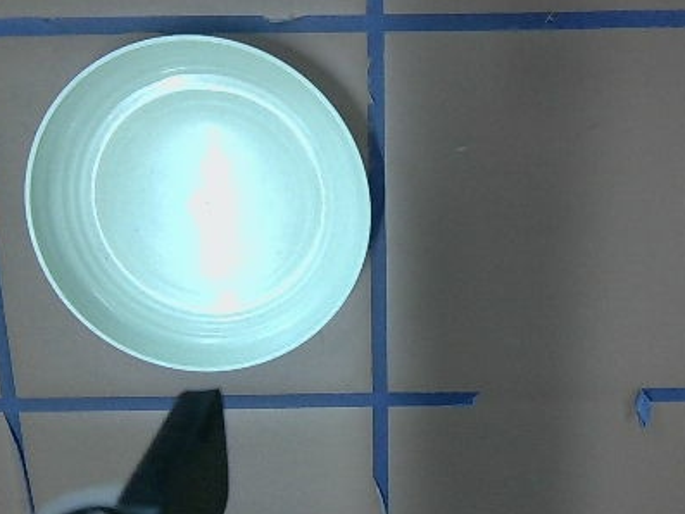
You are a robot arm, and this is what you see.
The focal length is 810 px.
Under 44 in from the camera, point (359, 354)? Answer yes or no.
Yes

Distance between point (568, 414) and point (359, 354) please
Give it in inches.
Somewhere around 5.6 in.

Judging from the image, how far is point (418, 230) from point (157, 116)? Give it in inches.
The distance is about 6.6 in.

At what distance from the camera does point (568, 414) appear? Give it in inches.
20.7 in.

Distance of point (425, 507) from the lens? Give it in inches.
It's 21.7 in away.

